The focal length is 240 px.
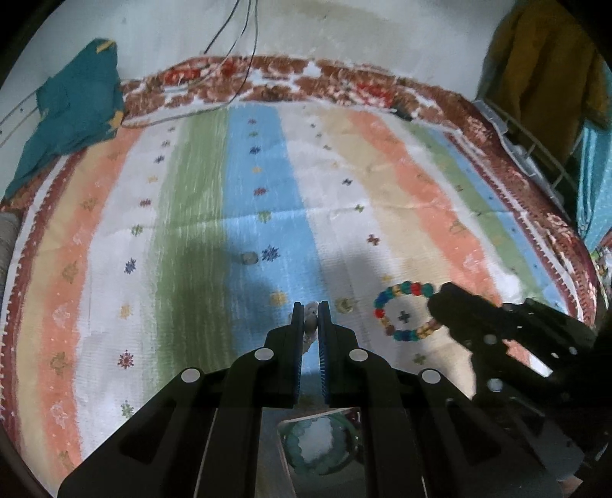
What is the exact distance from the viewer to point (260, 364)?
7.2 centimetres

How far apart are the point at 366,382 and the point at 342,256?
0.790ft

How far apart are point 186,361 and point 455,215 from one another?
0.497 m

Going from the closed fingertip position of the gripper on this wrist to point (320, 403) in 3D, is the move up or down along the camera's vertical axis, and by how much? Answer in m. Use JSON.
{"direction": "down", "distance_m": 0.116}

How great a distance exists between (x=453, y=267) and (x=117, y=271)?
0.488 metres

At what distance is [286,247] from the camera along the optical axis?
11.68 inches

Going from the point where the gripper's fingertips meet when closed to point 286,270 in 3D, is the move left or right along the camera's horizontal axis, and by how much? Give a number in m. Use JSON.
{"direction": "left", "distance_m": 0.028}

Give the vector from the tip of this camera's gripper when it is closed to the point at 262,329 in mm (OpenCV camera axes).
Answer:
(-49, 46, 104)

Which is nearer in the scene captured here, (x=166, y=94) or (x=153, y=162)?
(x=153, y=162)

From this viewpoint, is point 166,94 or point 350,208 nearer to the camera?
point 350,208

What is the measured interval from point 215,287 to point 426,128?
0.788 meters

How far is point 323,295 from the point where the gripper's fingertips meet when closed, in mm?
140

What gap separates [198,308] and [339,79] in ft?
2.699

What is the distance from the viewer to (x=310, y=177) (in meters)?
0.377

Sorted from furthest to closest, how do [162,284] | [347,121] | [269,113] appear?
[347,121], [269,113], [162,284]

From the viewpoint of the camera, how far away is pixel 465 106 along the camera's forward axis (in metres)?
0.770

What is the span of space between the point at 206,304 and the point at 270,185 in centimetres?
20.7

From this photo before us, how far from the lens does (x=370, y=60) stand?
70.7 cm

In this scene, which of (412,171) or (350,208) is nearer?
(350,208)

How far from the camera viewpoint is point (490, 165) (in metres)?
0.650

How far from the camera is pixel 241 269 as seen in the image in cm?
27.1

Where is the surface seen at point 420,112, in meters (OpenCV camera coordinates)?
(0.416, -0.526, 0.698)

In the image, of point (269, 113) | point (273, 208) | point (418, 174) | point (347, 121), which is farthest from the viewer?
point (347, 121)

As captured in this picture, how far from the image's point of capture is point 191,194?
32.1 cm

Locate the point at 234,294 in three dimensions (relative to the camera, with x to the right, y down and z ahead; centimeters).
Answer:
(-8.5, 4.6, 25.1)

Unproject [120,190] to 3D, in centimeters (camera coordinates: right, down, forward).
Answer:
(-32.7, -10.7, 29.8)

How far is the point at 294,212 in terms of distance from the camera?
33.0cm
